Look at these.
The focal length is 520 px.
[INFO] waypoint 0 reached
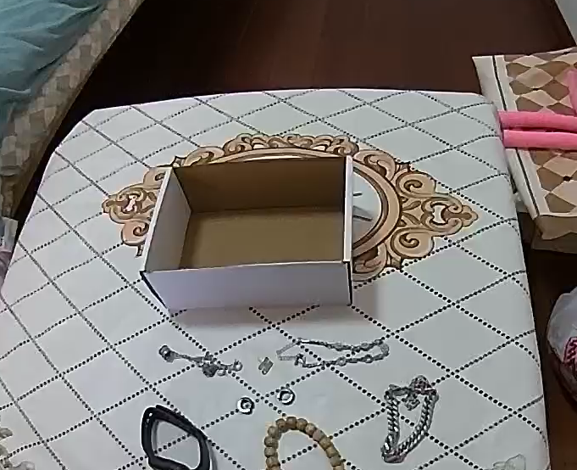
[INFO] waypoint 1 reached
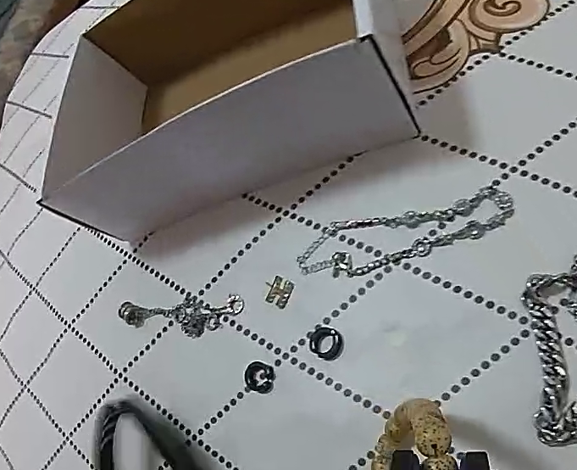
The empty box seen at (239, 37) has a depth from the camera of 31.4 centimetres.
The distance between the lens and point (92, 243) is 32.3 centimetres.
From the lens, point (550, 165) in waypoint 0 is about 83.1 centimetres away.
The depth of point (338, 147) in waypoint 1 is 23.7 centimetres.
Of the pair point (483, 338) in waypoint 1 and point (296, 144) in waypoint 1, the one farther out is point (296, 144) in waypoint 1.
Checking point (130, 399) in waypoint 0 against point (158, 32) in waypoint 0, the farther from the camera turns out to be point (158, 32) in waypoint 0.
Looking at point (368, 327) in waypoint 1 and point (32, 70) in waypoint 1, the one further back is point (32, 70) in waypoint 1.
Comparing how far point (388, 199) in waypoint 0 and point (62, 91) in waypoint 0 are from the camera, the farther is point (62, 91) in waypoint 0.
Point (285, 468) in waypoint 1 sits 20.6 centimetres from the camera.
